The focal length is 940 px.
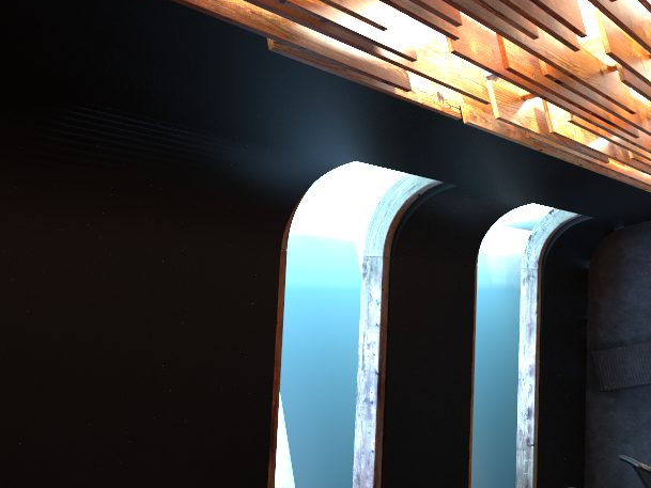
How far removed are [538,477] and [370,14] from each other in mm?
7640

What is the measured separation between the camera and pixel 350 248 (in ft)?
29.9

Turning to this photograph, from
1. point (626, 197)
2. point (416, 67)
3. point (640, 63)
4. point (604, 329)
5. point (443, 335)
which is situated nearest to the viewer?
point (416, 67)

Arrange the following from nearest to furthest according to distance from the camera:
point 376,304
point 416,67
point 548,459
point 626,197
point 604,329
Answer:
1. point 416,67
2. point 376,304
3. point 626,197
4. point 548,459
5. point 604,329

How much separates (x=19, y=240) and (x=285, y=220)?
6.65ft

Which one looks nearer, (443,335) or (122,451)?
(122,451)

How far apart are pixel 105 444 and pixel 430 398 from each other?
11.9 ft

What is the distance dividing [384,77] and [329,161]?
170cm

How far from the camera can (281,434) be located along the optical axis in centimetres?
759

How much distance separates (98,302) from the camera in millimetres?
4621

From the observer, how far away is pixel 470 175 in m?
6.63

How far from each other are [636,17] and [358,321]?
5.32 meters

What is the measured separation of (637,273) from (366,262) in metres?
5.01

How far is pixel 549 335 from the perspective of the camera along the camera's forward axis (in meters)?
10.1

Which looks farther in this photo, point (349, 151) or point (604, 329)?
point (604, 329)

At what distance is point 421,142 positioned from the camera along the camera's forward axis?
18.0ft

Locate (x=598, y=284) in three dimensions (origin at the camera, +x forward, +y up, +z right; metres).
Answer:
(11.19, -0.46, 3.19)

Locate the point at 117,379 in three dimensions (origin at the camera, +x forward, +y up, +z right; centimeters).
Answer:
(475, -68, -105)

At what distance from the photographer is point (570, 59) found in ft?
14.1

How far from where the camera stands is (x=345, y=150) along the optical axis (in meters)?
5.36

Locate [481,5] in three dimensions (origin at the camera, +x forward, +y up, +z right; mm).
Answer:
(3282, 845, 554)

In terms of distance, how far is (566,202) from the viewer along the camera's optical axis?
845 centimetres

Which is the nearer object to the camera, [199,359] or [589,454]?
[199,359]
